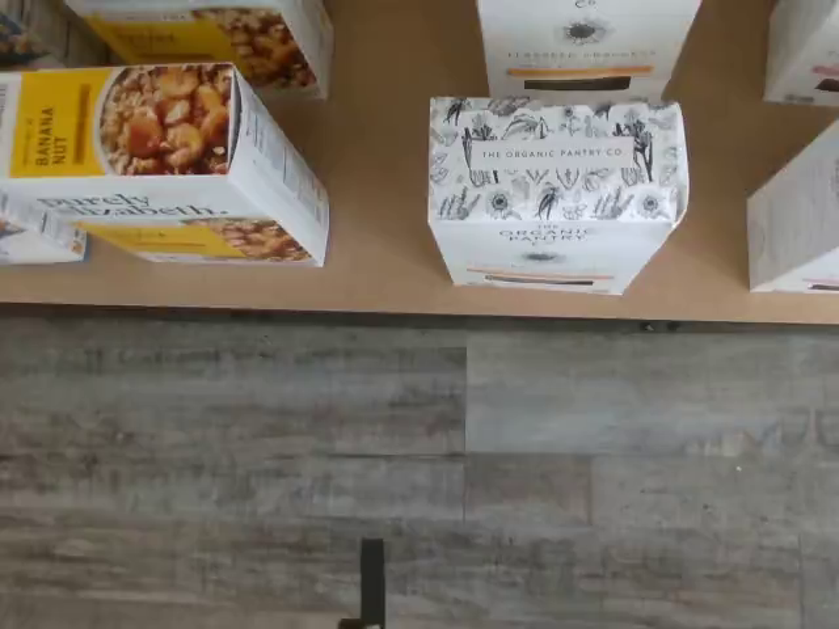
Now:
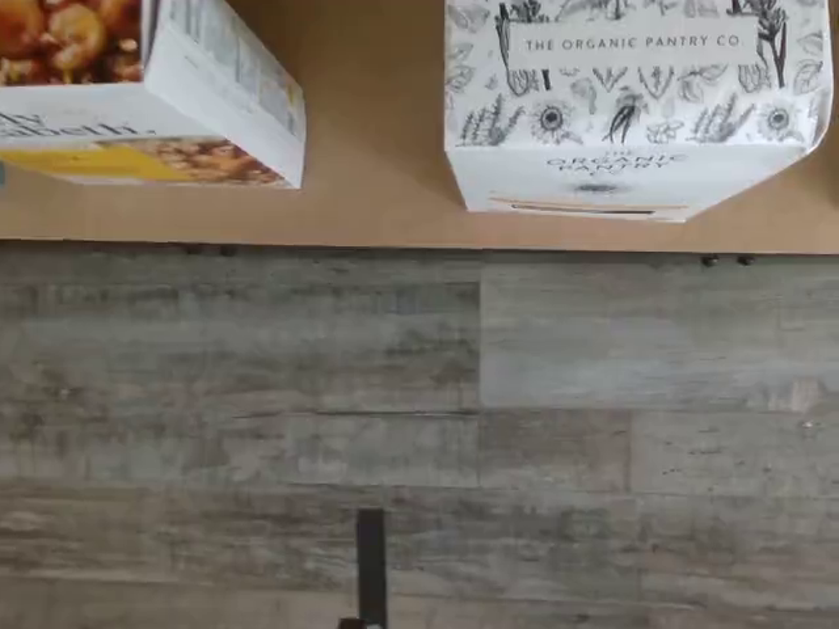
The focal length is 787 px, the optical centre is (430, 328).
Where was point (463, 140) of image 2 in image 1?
[440, 216]
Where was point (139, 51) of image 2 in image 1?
[226, 154]
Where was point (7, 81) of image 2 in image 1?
[134, 172]
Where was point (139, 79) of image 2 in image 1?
[225, 172]
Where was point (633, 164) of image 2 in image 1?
[560, 236]
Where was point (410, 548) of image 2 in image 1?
[406, 574]
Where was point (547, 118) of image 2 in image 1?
[496, 202]
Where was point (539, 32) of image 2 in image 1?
[491, 146]
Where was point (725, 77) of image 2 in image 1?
[613, 176]
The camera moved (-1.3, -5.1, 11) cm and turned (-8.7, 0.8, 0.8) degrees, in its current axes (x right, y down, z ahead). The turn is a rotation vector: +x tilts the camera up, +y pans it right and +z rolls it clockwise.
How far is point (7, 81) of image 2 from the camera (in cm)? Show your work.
Same point in image 1: (134, 172)
Lens distortion: small
Without the rotation = (134, 172) rotated by (8.7, -0.8, -0.8) degrees = (105, 46)
Shift in x = 105 − 7 = 98 px
Pixels from centre = 105 − 430 = -325 px
Depth = (focal length × move right − pixels from centre × move ahead) / shift = (787 × (-1.3) − (-325) × 11) / 98 = (-1023.1 − (-3575)) / 98 = 2551.9 / 98 = 26.0 cm
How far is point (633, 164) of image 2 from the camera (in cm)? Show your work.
Same point in image 1: (560, 236)
Lens distortion: small
Without the rotation = (560, 236) rotated by (8.7, -0.8, -0.8) degrees = (550, 110)
Shift in x = 550 − 633 = -83 px
Pixels from centre = 550 − 430 = 120 px
Depth = (focal length × move right − pixels from centre × move ahead) / shift = (787 × (-1.3) − 120 × 11) / (-83) = (-1023.1 − 1320) / (-83) = -2343.1 / (-83) = 28.2 cm
